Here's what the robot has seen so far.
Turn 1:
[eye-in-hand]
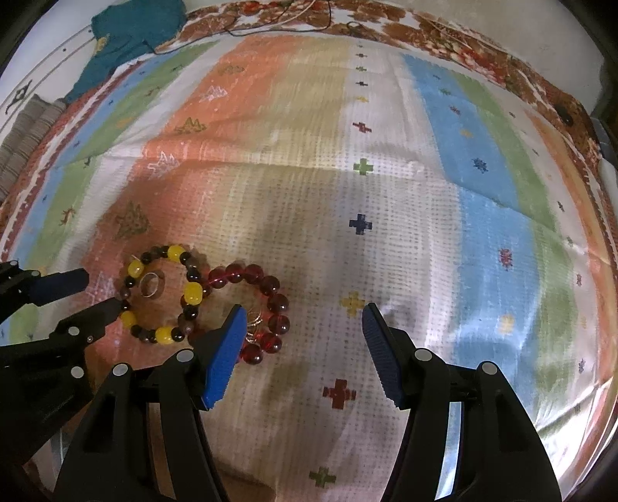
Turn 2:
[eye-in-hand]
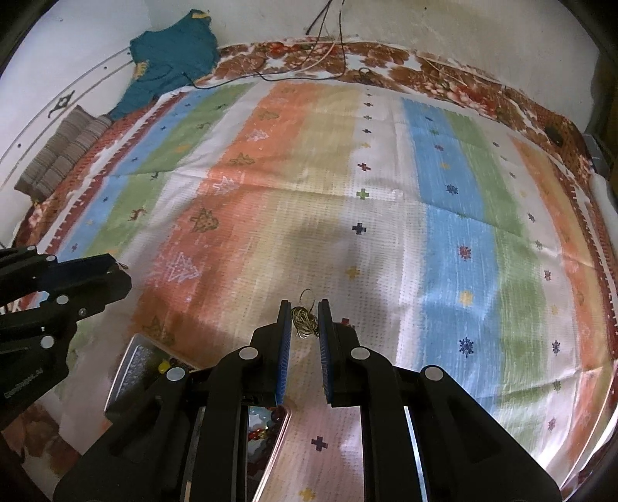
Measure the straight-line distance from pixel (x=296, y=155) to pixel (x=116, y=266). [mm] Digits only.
296

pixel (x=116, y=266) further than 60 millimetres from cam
Yes

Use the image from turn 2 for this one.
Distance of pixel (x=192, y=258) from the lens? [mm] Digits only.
254

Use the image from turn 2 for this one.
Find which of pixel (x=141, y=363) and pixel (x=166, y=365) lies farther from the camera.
pixel (x=166, y=365)

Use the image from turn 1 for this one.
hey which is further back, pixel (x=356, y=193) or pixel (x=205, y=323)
pixel (x=356, y=193)

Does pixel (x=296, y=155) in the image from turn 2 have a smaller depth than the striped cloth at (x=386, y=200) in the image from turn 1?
No

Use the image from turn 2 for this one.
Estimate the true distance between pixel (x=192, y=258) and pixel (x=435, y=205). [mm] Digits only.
317

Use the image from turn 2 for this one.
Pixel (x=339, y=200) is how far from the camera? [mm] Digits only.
291

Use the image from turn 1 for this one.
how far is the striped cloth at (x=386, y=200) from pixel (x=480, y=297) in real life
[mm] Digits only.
106

